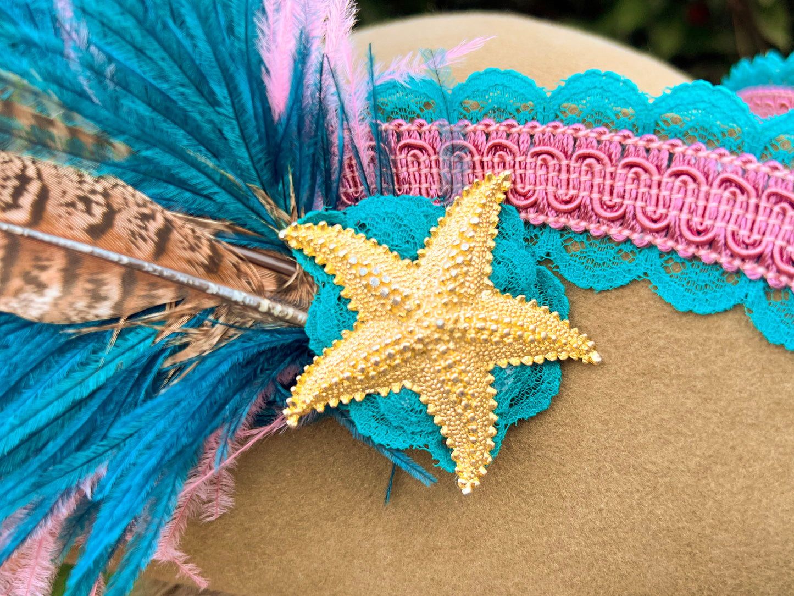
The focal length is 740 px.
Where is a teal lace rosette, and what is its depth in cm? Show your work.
Position in the image: (505, 275)
Endpoints: (364, 201), (503, 437)
Apparent span = √((503 - 364)² + (437 - 201)²) = 274 px
Physical span ≈ 5.0 cm
Depth = focal length × physical span / apparent span = 740 × 5.0 / 274 = 13.5 cm
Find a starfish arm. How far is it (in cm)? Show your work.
Position in the image: (463, 414)
Endpoints: (450, 360), (477, 484)
Apparent span = √((477 - 450)² + (484 - 360)²) = 127 px
Physical span ≈ 2.3 cm
Depth = focal length × physical span / apparent span = 740 × 2.3 / 127 = 13.4 cm
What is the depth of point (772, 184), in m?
0.123
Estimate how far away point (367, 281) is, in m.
0.132
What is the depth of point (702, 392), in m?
0.129
